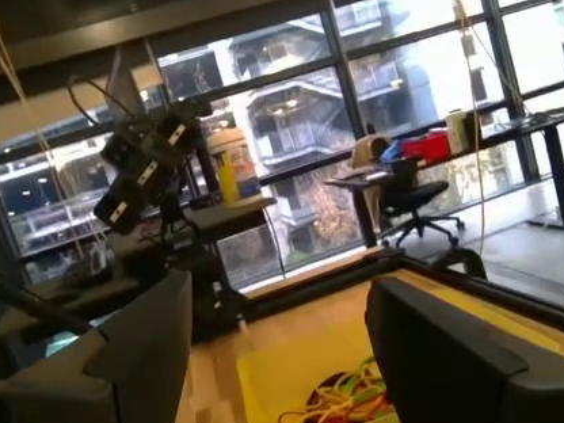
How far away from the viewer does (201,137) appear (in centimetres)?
66.4

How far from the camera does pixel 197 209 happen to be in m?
1.408

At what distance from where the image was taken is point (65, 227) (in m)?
3.353

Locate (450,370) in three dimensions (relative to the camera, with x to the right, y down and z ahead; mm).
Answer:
(27, 26, 73)

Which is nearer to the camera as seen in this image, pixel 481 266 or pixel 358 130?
pixel 481 266

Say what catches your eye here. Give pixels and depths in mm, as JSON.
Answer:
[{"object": "bin", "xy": [323, 374], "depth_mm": 500}]

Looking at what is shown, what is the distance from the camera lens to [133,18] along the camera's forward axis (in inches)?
130.75

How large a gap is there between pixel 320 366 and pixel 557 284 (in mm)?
2442

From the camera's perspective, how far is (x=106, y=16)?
3.268 meters

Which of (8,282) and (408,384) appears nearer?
(408,384)

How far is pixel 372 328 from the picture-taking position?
0.335ft

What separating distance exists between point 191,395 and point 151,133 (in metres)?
0.367

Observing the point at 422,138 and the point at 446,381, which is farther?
the point at 422,138

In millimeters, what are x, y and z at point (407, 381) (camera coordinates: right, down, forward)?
(24, 33, 87)

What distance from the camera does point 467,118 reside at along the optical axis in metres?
2.545

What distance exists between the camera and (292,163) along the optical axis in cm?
372.9

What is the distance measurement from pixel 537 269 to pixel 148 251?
2470mm

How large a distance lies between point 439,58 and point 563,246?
76.58 inches
